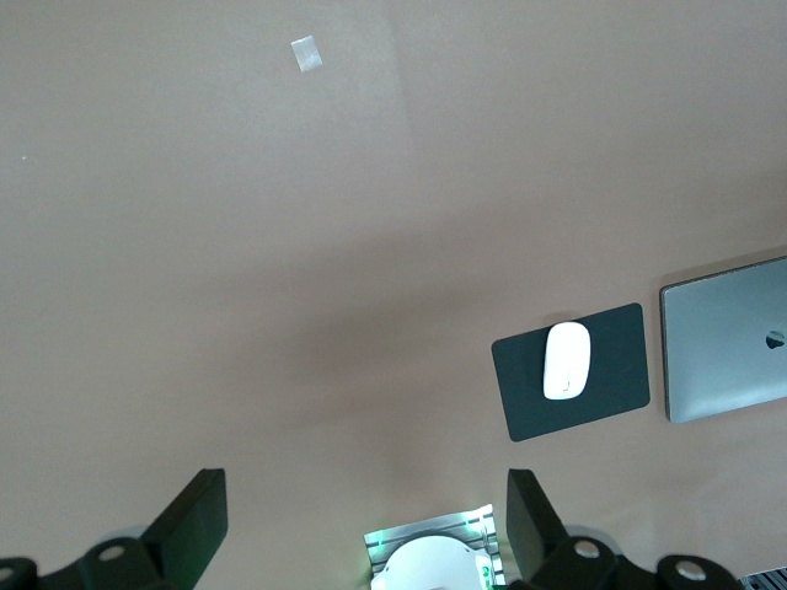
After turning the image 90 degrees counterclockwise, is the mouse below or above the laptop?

below

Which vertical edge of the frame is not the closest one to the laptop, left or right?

left

